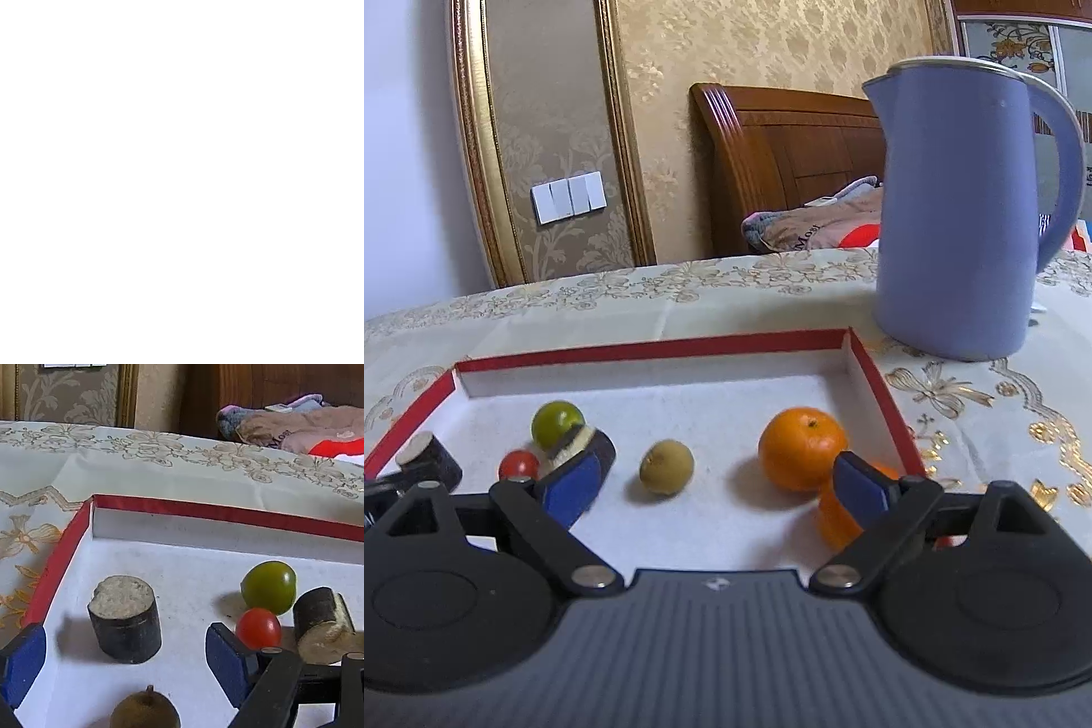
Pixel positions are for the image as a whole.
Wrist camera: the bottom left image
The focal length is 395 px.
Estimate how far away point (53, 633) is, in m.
0.195
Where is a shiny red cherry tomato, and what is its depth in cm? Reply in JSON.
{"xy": [257, 628], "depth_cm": 19.8}
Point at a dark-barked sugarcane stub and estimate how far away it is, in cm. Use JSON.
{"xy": [124, 621], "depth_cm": 18.0}
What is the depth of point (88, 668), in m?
0.191
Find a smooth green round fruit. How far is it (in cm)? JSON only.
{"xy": [268, 588], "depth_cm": 22.2}
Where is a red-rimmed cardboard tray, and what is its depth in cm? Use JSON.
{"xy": [262, 514], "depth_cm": 28.5}
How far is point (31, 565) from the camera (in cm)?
25.7
